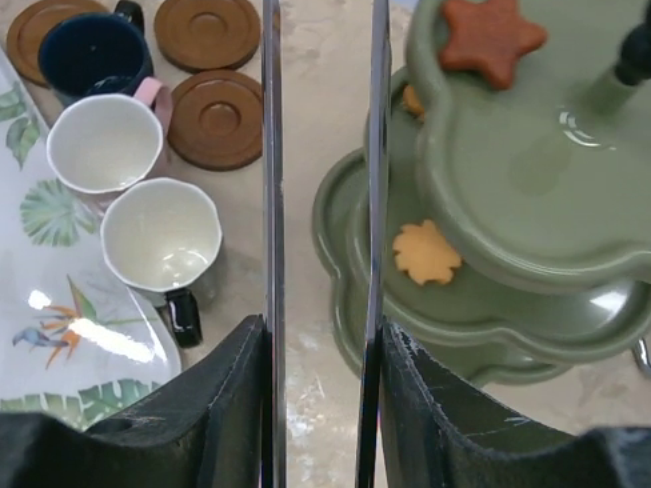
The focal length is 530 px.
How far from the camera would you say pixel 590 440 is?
36 mm

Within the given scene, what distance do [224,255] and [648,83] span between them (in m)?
0.345

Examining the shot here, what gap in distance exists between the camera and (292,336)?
45.8cm

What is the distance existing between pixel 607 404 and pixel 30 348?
50.2 centimetres

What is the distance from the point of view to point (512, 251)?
22.6cm

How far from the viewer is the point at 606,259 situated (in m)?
0.228

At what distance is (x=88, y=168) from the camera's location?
40.1cm

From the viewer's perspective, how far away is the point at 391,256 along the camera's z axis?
1.134 feet

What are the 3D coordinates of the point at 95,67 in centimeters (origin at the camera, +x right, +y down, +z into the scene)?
(-21.3, -16.4, 49.1)

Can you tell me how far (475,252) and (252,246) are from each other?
287 millimetres

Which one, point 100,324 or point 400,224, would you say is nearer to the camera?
point 400,224

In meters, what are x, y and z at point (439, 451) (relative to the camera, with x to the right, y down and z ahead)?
(0.015, 0.028, 0.069)

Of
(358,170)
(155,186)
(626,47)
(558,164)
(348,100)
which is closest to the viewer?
(626,47)

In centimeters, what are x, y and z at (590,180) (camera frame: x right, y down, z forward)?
(12.4, -3.0, 24.4)

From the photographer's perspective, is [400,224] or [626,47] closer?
[626,47]

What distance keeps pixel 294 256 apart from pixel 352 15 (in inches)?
11.37

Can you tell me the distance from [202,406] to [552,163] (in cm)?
21.6

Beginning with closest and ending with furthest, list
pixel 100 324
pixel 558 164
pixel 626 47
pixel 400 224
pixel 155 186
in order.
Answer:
pixel 626 47, pixel 558 164, pixel 400 224, pixel 155 186, pixel 100 324

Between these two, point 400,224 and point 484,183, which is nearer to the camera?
point 484,183

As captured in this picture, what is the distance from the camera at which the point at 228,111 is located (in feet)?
1.717

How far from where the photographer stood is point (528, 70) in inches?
10.31

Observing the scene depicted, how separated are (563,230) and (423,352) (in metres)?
0.152

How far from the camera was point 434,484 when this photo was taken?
72 mm
